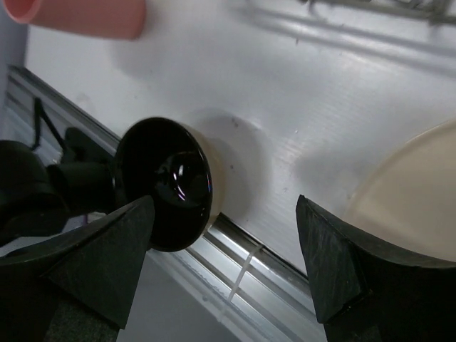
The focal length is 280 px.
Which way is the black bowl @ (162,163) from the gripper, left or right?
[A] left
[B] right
[A]
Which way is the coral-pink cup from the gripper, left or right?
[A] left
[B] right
[A]
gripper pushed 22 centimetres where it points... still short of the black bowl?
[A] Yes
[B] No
[B]
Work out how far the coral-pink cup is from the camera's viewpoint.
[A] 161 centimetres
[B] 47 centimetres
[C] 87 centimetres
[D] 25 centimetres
[D]
